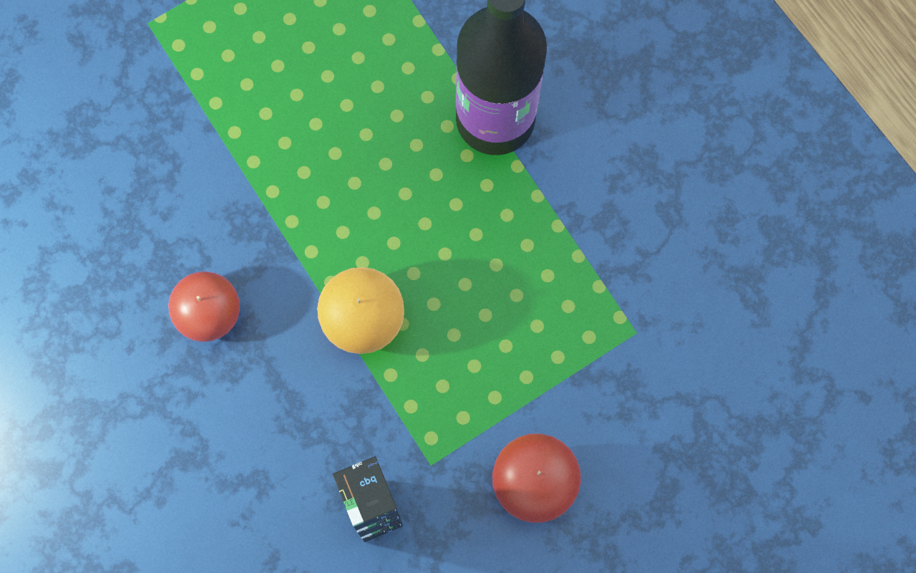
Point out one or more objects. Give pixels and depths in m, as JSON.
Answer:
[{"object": "box", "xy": [368, 499], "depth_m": 1.316}]

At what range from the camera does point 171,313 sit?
149.3cm

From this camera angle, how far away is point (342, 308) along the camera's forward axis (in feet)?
4.811

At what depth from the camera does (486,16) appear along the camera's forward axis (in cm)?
132.1

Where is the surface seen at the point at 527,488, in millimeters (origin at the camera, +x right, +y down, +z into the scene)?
(60, 174, 1433)

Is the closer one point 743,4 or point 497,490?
point 497,490

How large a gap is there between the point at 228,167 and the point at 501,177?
258 mm

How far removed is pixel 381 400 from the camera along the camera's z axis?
152.0cm

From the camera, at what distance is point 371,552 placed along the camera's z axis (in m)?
1.490

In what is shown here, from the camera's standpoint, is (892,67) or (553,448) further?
(892,67)

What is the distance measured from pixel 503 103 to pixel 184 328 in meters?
0.350

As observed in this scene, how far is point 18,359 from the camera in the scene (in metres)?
1.526

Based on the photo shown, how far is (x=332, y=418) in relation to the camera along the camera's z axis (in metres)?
1.516

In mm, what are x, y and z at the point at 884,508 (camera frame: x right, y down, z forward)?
(386, 201, 1501)

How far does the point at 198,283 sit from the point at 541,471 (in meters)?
0.349

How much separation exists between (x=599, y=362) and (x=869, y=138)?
339 mm

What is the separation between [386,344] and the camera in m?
1.493

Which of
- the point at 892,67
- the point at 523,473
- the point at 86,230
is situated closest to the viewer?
the point at 523,473
